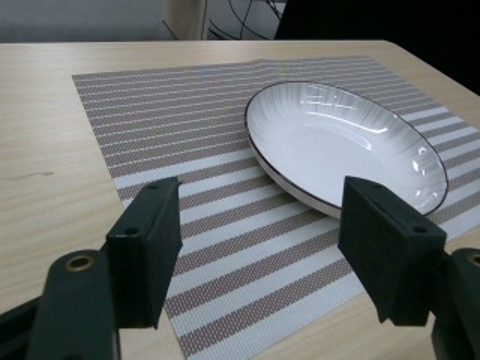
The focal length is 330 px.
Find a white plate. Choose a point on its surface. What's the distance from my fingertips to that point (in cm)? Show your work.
Where the fingertips would meet: at (264, 201), depth ≈ 11.4 cm
White plate: at (326, 135), depth ≈ 33.9 cm
Ahead = object depth − fingertip depth = 33.9 − 11.4 = 22.5 cm
Right of the fingertips ≈ 8.3 cm
Down from the fingertips ≈ -5.4 cm
Distance = √(ahead² + right² + down²) = √(22.5² + 8.3² + (-5.4)²) = 24.6 cm
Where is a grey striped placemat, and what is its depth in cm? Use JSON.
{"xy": [264, 276], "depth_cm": 21.2}
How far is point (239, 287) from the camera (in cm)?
20.3
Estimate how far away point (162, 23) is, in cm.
205.2
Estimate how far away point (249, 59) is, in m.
0.436
